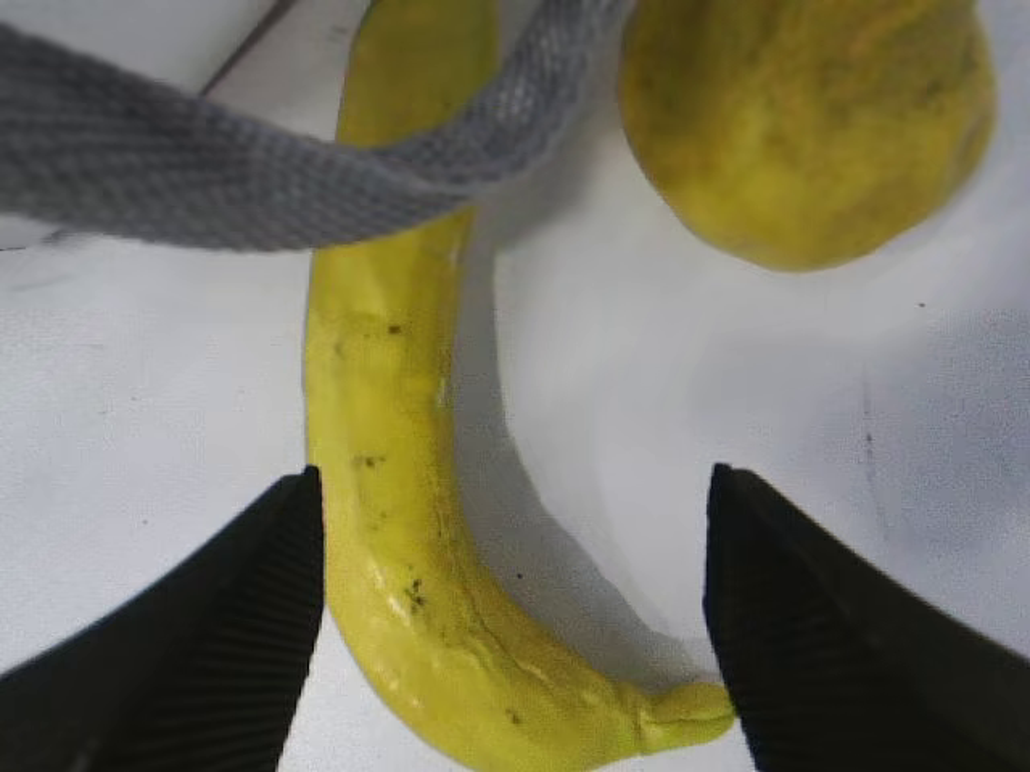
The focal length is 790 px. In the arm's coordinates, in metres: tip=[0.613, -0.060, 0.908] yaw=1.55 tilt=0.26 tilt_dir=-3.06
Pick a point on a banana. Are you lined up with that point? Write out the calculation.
Banana: at (395, 467)
Going straight down, the gripper lands at: (514, 391)
Gap right in the image ≈ -0.027 m
Gap up in the image ≈ -0.010 m
Image right, in the arm's axes = (cos(yaw), sin(yaw)) = (cos(1.55), sin(1.55)) = (0.021, 1.000)
Image up, in the arm's axes = (-sin(yaw), cos(yaw)) = (-1.000, 0.021)
Move = gap right × image right + gap up × image up = -0.027 × (0.021, 1.000) + (-0.010) × (-1.000, 0.021) = (0.009, -0.027) m
New position = tip + move = (0.613, -0.060) + (0.009, -0.027) = (0.622, -0.087) m
Distance to move = √(0.009² + (-0.027)²) = 0.028 m
Lined up (within 0.02 m)? 0.028 ≥ 0.02, so no
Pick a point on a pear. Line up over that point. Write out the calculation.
Pear: at (805, 131)
Going straight down, the gripper lands at: (514, 391)
Gap right in the image ≈ 0.054 m
Gap up in the image ≈ 0.062 m
Image right, in the arm's axes = (cos(yaw), sin(yaw)) = (cos(1.55), sin(1.55)) = (0.021, 1.000)
Image up, in the arm's axes = (-sin(yaw), cos(yaw)) = (-1.000, 0.021)
Move = gap right × image right + gap up × image up = 0.054 × (0.021, 1.000) + 0.062 × (-1.000, 0.021) = (-0.061, 0.055) m
New position = tip + move = (0.613, -0.060) + (-0.061, 0.055) = (0.552, -0.005) m
Distance to move = √((-0.061)² + 0.055²) = 0.082 m
Already lined up (within 0.02 m)? 0.082 ≥ 0.02, so no
